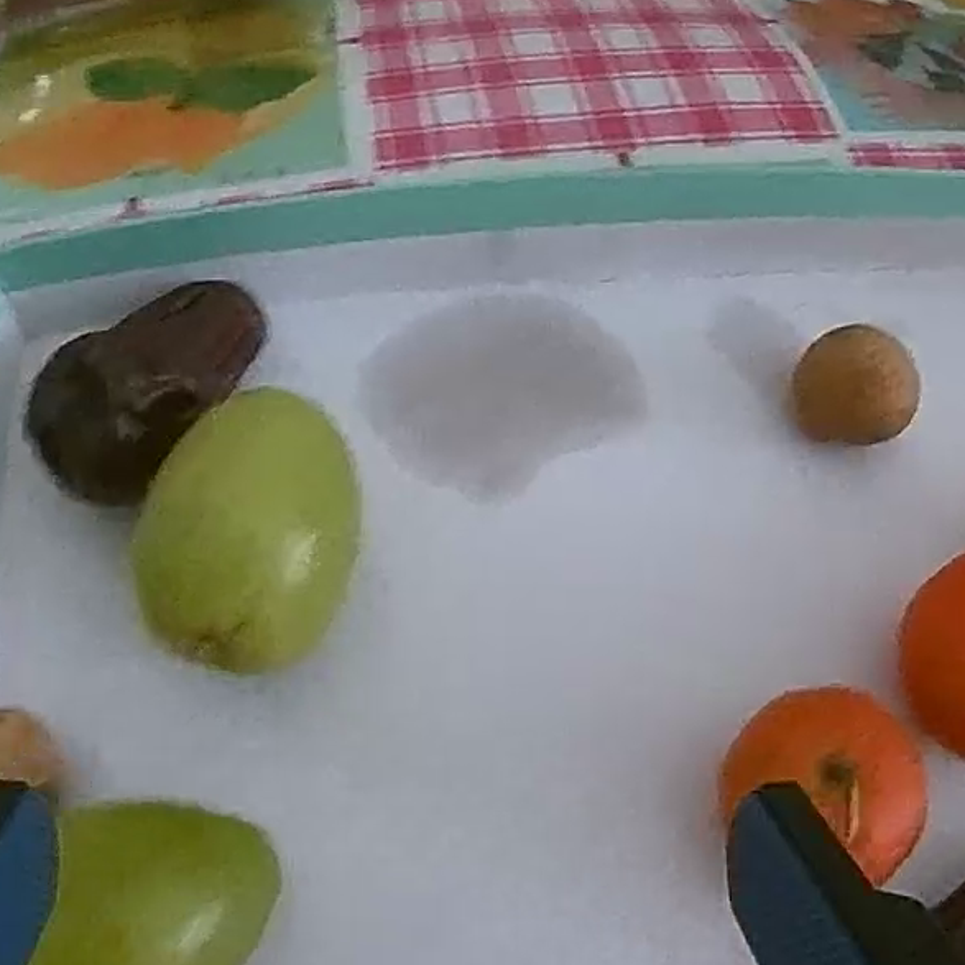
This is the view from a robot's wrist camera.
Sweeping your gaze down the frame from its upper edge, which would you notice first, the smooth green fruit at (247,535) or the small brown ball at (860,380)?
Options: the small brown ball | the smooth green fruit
the small brown ball
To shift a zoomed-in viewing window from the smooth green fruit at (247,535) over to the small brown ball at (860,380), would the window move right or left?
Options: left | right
right
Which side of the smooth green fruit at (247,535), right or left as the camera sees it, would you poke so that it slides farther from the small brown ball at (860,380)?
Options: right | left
right
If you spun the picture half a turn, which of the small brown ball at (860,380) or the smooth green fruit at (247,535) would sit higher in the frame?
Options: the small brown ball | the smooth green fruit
the smooth green fruit
